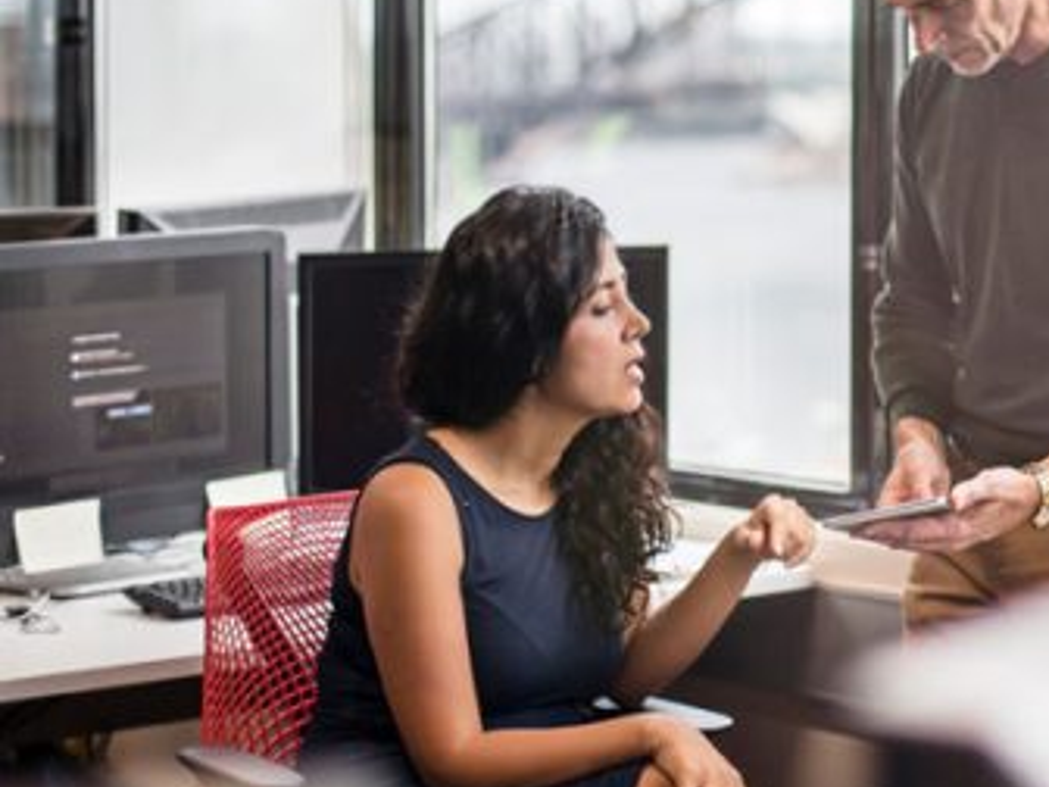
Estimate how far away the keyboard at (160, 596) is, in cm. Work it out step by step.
Endpoints: (124, 595), (204, 582)
Real span: about 10.7 cm
Apparent span = sqrt((204 - 124)^2 + (595 - 582)^2) = 81 px
Focal length: about 2460 px
Depth = focal length * real span / apparent span = 2460 * 10.7 / 81 = 325.0 cm
